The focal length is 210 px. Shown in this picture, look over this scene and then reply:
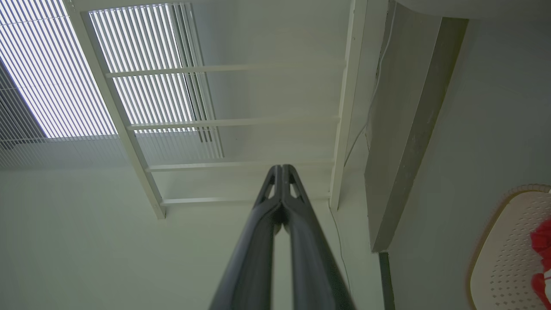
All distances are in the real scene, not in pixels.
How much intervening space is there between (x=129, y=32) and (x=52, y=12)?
41.1cm

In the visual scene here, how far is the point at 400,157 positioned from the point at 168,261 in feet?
3.440

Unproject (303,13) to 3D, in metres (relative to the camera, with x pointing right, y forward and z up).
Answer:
(0.105, 0.781, 0.524)

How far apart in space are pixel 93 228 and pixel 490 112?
1546mm

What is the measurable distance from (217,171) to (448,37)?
37.90 inches

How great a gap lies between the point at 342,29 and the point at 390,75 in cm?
26.1

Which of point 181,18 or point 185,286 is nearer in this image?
point 181,18

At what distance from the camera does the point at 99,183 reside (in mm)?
1070

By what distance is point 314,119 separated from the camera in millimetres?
763

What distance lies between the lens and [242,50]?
0.836 m

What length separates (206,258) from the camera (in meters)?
0.944

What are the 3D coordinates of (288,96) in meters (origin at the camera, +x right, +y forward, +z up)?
(0.056, 0.939, 0.256)

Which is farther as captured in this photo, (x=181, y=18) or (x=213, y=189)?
(x=213, y=189)

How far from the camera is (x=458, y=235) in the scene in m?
0.542

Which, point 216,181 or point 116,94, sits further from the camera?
point 216,181

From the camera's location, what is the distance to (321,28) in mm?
806

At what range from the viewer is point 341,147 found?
807 mm

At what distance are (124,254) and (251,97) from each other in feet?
3.090

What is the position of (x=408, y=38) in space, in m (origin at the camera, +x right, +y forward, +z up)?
(0.395, 0.613, 0.344)

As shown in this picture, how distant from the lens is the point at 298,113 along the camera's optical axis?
98.0cm

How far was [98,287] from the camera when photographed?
0.918 meters
